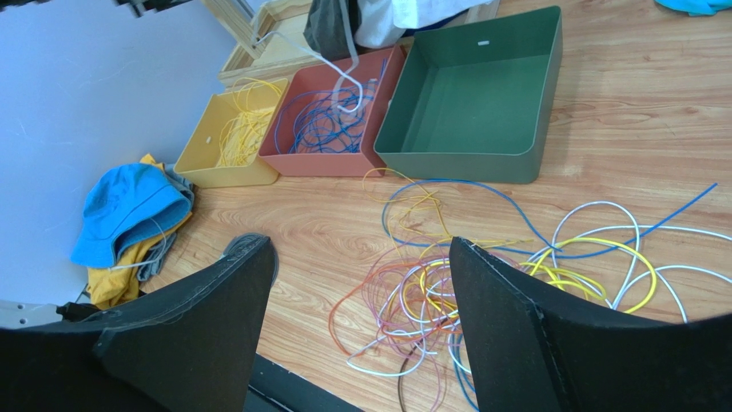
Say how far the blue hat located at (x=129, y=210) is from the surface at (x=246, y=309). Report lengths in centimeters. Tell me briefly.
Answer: Somewhere around 62.8 centimeters.
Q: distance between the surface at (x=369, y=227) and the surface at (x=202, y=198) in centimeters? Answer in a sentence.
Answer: They're about 38.1 centimeters apart.
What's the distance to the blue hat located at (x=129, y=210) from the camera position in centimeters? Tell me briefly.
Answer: 62.8 centimeters from the camera.
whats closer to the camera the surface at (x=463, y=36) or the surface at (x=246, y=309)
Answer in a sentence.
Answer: The surface at (x=246, y=309) is closer to the camera.
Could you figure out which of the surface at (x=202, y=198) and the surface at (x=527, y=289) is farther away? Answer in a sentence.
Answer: The surface at (x=202, y=198) is farther.
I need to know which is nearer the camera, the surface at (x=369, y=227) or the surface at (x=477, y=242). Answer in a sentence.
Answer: Pretty sure it's the surface at (x=477, y=242).
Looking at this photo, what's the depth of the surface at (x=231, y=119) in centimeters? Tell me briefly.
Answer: 75.6 centimeters from the camera.
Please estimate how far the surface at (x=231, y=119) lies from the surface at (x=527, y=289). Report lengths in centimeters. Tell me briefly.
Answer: About 76.0 centimeters apart.
